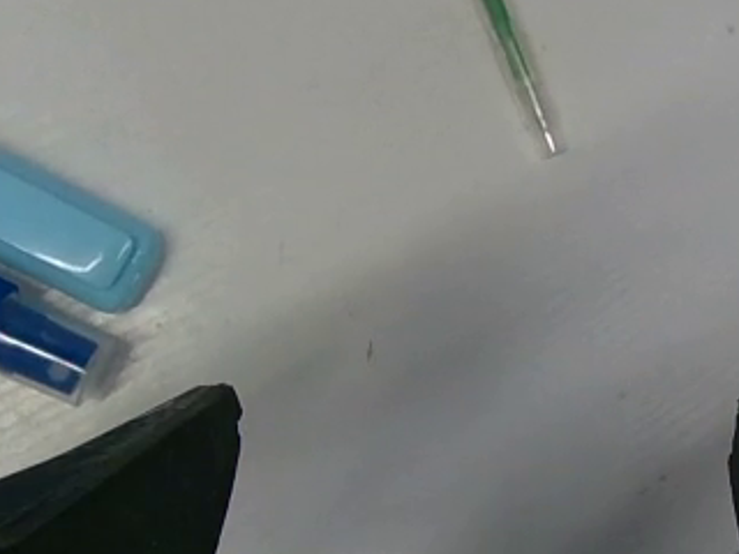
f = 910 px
Could you estimate how far the spot at [523, 428] is from the camera? Answer in cm. No need to be exact. Leave out the unit.
=> 25
What's the range from the camera to the spot at [419, 17]? Answer in cm. No need to be exact. Leave out the unit.
=> 25
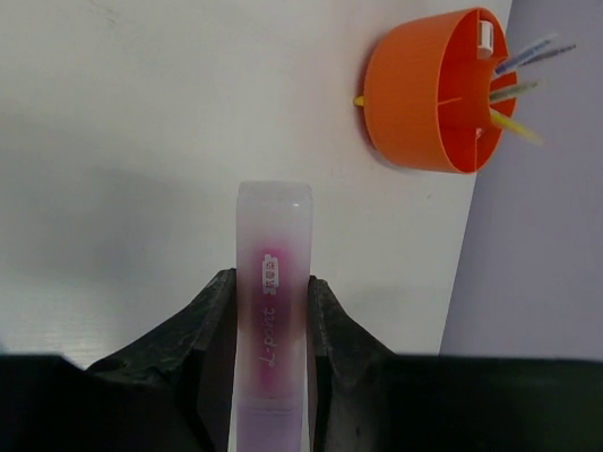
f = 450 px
Could you estimate how far the spot at [375, 309] is from the camera? Answer in cm. No need to be exact. Leave out the unit.
=> 53
What's the range from the camera to the spot at [141, 328]? Answer in cm. No need to be exact. Leave out the unit.
=> 32
